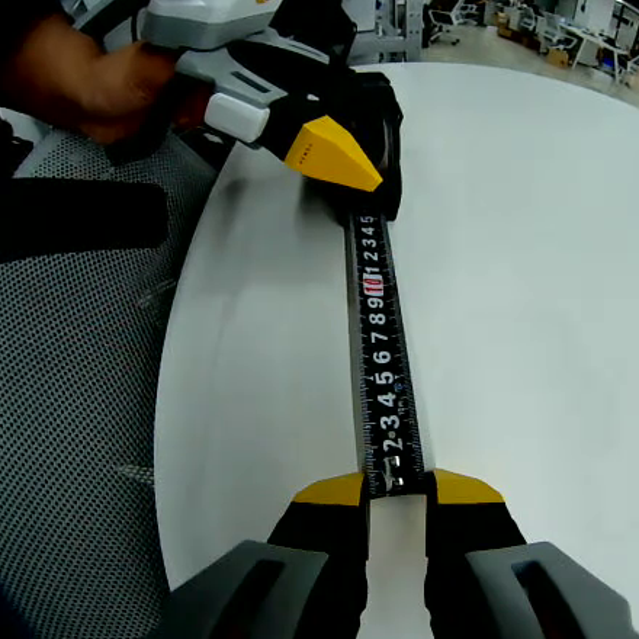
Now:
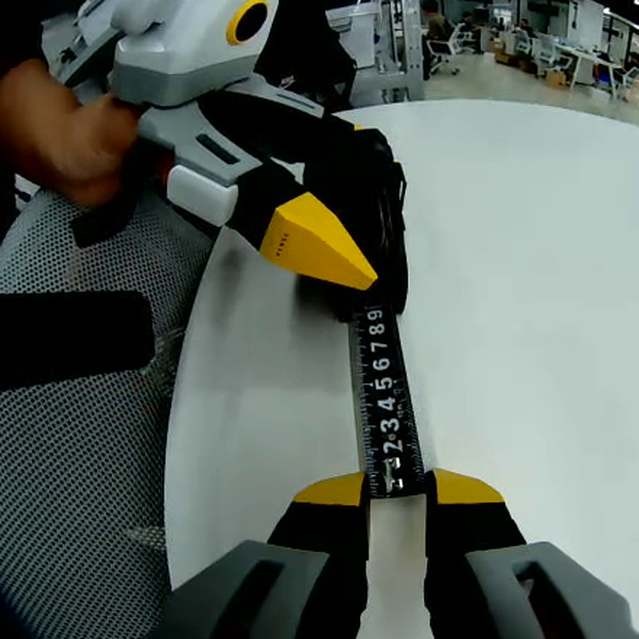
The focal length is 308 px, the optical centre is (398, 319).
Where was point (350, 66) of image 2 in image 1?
[351, 29]
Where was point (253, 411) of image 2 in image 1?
[251, 307]
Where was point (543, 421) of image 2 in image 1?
[520, 321]
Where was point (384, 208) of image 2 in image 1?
[387, 128]
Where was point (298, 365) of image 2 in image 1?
[296, 266]
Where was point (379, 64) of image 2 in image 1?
[379, 29]
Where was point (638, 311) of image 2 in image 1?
[610, 245]
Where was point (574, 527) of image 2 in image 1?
[553, 425]
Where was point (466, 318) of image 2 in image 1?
[450, 231]
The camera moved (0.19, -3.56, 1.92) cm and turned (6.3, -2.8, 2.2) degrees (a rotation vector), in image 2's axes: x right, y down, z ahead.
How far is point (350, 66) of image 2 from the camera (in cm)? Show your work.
In image 1: (351, 29)
Lens distortion: too large to triangulate
Depth ≈ 72.7 cm
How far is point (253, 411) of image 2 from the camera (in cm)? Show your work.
In image 1: (251, 307)
Lens distortion: too large to triangulate
Depth ≈ 14.9 cm
